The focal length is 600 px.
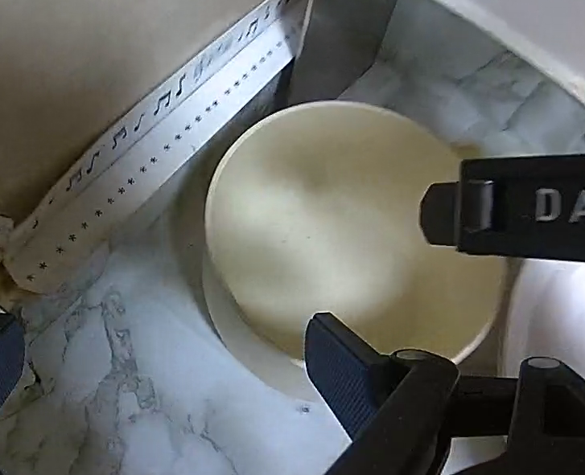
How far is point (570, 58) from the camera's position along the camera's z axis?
28.6 cm

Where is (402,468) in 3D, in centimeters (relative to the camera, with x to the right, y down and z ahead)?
(1.5, 3.0, 7.3)

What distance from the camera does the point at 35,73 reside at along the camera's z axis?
0.135 metres

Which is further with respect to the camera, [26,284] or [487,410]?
[26,284]

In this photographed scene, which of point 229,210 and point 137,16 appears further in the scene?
point 229,210

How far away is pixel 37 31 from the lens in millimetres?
124

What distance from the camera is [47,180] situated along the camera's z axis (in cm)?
17.2

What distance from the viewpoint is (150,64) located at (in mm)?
185

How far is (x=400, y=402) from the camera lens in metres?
0.089

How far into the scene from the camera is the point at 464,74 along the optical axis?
1.048 feet

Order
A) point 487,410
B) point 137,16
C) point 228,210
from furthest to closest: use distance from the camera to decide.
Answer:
point 228,210, point 137,16, point 487,410

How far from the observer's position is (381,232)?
0.237m

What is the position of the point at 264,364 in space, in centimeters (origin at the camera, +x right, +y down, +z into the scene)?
(-0.9, 4.6, 21.7)

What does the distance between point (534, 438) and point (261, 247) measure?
142mm

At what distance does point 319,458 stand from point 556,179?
0.520 feet

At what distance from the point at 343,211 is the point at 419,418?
0.154 m

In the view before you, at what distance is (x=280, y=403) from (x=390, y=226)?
0.082m

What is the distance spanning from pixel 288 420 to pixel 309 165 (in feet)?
0.328

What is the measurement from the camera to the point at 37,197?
17.2 cm

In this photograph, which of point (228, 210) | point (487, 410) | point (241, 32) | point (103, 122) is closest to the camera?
point (487, 410)

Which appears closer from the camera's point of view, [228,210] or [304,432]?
[228,210]

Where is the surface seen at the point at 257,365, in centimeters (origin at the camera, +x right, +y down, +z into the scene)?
(-1.2, 4.8, 22.3)

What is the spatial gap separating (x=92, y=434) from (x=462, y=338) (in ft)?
0.453
